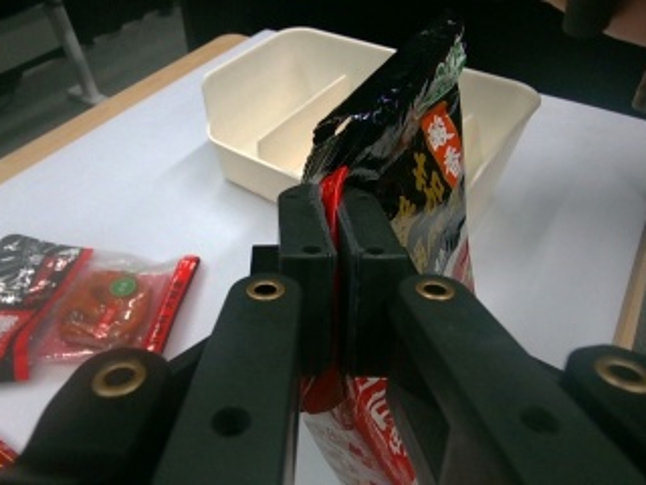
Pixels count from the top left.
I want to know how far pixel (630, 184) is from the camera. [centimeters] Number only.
39.8
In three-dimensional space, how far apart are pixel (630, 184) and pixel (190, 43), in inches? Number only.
57.1
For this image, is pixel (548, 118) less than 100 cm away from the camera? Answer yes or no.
Yes
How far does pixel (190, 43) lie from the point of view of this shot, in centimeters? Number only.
147.9
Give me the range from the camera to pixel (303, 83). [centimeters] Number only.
43.9
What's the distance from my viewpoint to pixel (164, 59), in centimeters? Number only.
202.1
